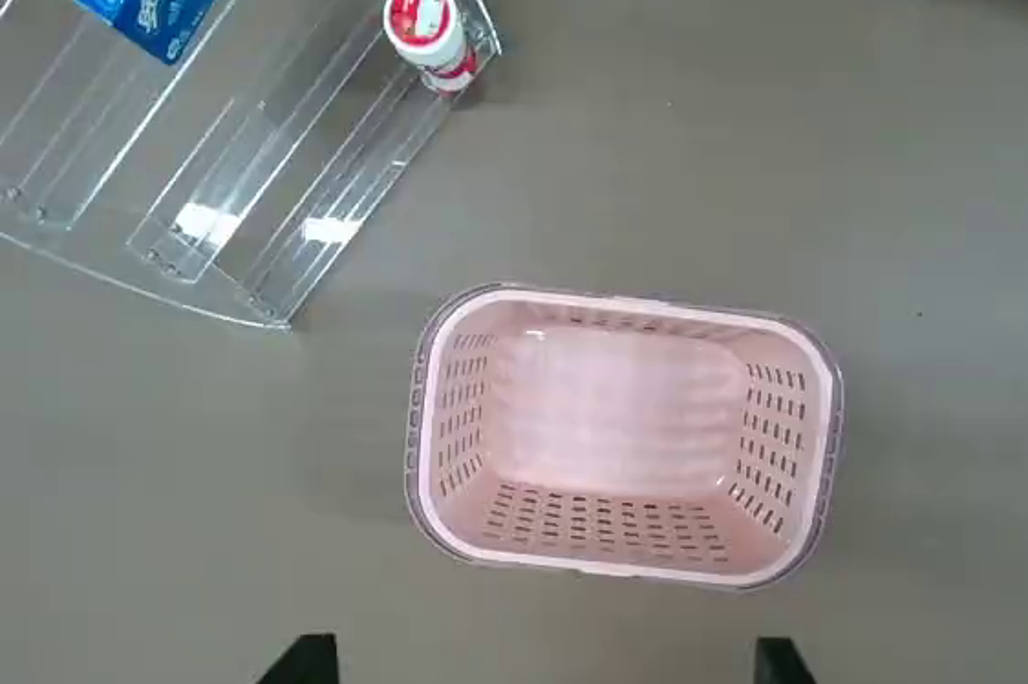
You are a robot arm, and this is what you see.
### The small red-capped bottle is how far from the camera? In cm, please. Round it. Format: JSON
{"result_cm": 51}

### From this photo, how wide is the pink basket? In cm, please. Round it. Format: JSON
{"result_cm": 20}

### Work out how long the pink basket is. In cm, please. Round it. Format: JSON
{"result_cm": 30}

